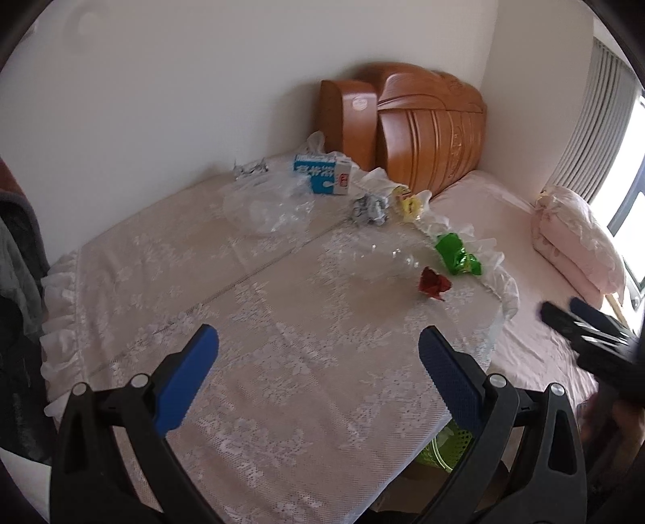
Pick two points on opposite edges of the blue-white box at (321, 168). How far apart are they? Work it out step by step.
True size ≈ 7.3 cm
Edge pixels: (320, 193), (323, 154)
Size in the image = sqrt((323 - 320)^2 + (193 - 154)^2) = 39 px
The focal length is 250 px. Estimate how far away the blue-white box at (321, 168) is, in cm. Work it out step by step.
Depth = focal length * true size / size in the image = 250 * 7.3 / 39 = 46.8 cm
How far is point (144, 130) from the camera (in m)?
0.325
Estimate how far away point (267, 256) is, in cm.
35.0
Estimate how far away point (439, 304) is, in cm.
31.7
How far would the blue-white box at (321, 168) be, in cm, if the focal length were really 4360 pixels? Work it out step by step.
Depth = focal length * true size / size in the image = 4360 * 7.3 / 39 = 816.1 cm
